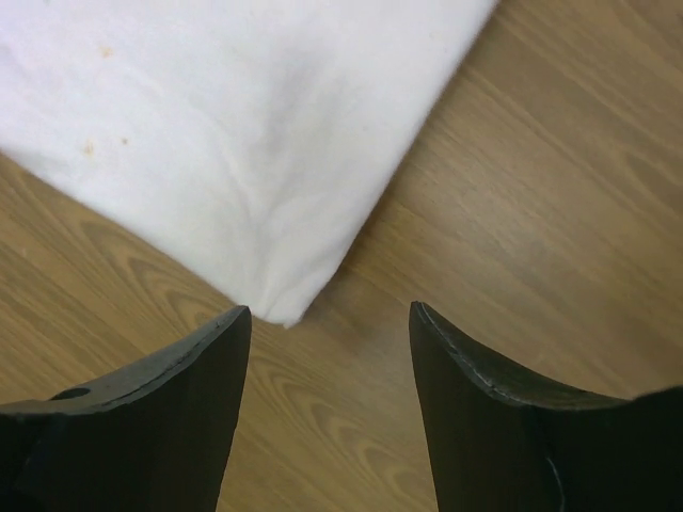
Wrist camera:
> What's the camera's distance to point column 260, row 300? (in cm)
21.9
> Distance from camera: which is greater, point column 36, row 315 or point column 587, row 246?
point column 36, row 315
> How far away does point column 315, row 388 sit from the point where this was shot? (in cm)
24.5
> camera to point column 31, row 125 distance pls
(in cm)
21.4
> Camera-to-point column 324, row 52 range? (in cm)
20.3
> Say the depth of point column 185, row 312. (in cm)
24.7
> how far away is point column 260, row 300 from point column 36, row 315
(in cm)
15.7
